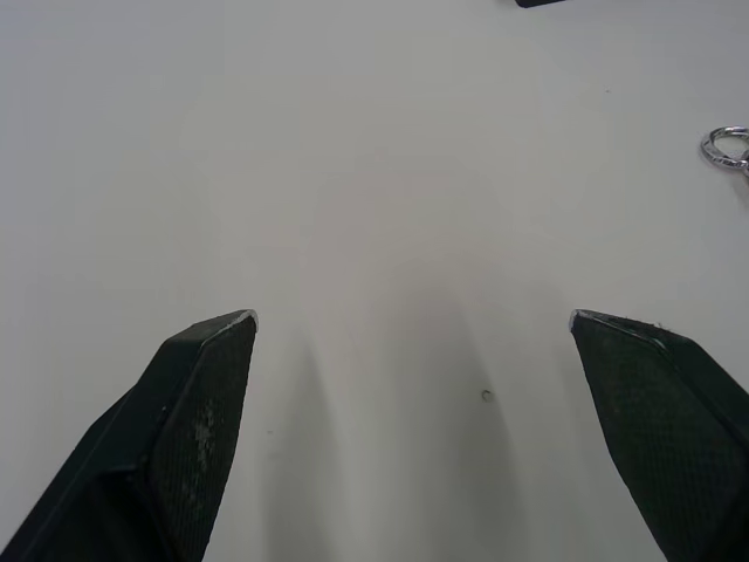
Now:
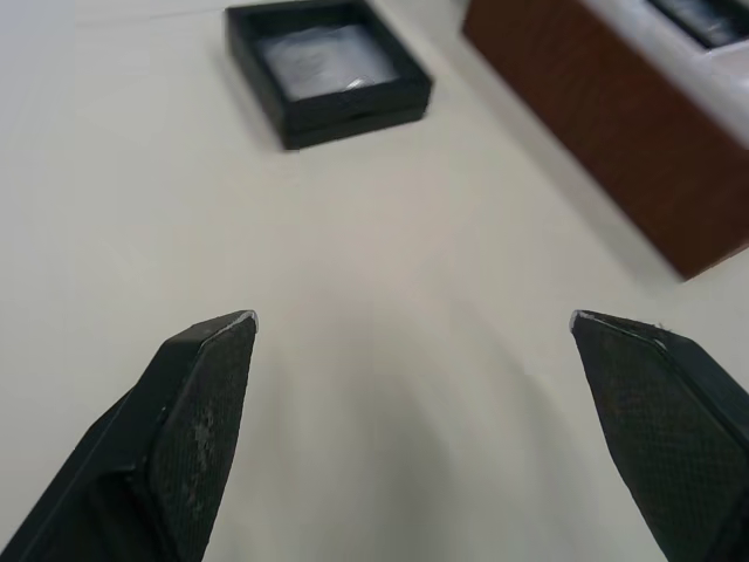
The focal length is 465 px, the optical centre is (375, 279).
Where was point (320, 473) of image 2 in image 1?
[546, 230]
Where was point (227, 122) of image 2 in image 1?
out of view
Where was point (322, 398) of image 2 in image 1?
[550, 181]
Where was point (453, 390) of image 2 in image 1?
[673, 194]
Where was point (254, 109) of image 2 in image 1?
out of view
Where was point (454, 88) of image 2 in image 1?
out of view
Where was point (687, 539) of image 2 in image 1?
on the gripper
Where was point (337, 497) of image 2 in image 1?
[560, 249]
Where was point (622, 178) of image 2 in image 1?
out of view
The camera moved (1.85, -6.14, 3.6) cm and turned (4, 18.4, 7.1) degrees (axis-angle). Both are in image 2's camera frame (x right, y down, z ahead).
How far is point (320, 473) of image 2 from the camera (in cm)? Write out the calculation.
Match in image 1: (546, 230)
Lens distortion: small
Without the rotation = (546, 230) rotated by (-4, -18.4, -7.1) degrees = (385, 254)
Parallax in y = 254 - 473 = -219 px
Pixels from centre = 254 - 279 = -25 px
Depth = (focal length * move down - pixels from centre * move ahead) / parallax = (465 * (-6.14) - (-25) * 3.6) / (-219) = (-2855.1 - (-90)) / (-219) = -2765.1 / (-219) = 12.6 cm
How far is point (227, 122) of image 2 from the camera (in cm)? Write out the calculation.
Match in image 1: out of view, so can't triangulate
Depth by eye: about 19.5 cm
